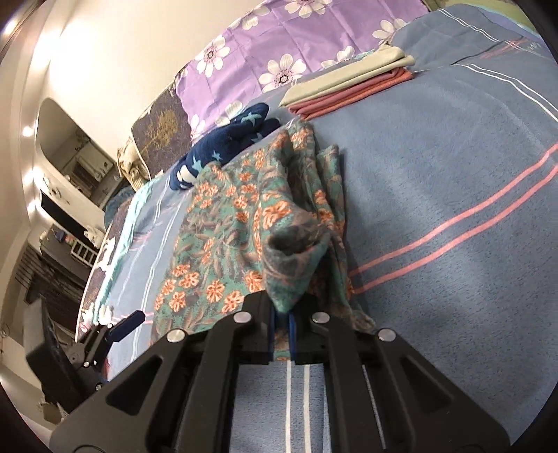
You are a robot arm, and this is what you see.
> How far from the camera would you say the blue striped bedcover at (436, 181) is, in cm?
Roughly 12.3 cm.
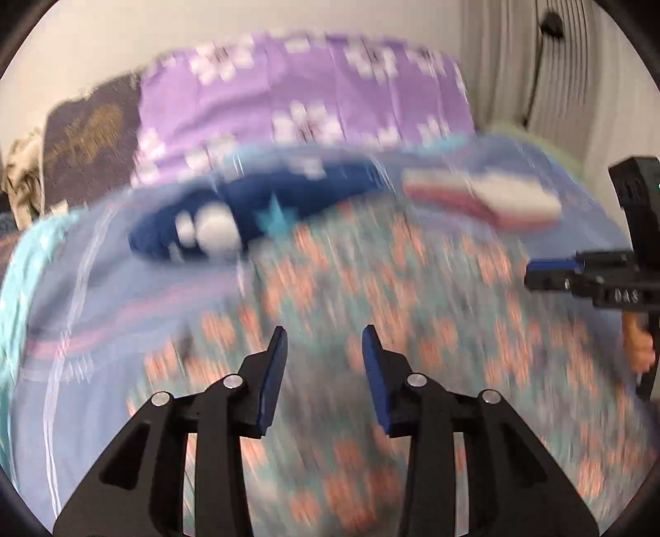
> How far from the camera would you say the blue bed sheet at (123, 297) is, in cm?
Roughly 25.4 cm.
